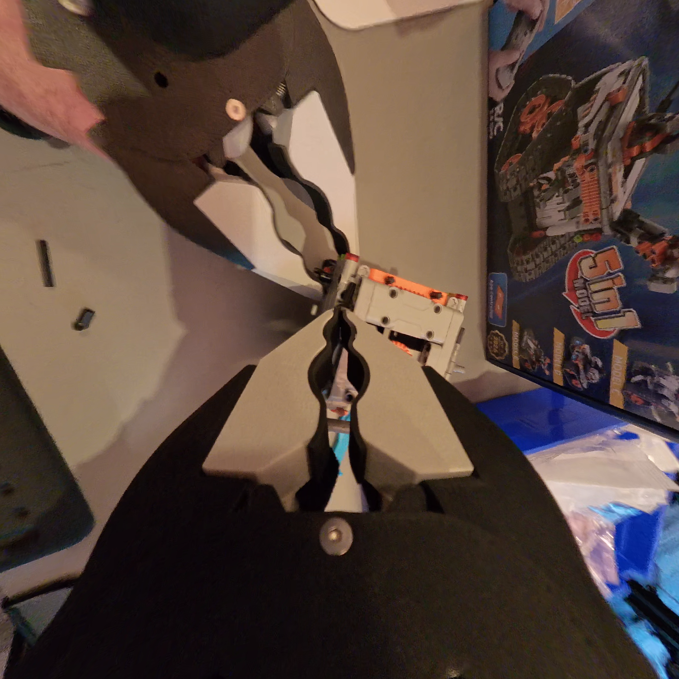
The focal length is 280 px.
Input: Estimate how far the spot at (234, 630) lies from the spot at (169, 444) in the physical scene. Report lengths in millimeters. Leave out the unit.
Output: 42
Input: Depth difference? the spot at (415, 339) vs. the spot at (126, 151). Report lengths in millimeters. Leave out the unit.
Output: 87
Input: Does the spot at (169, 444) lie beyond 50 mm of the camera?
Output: Yep
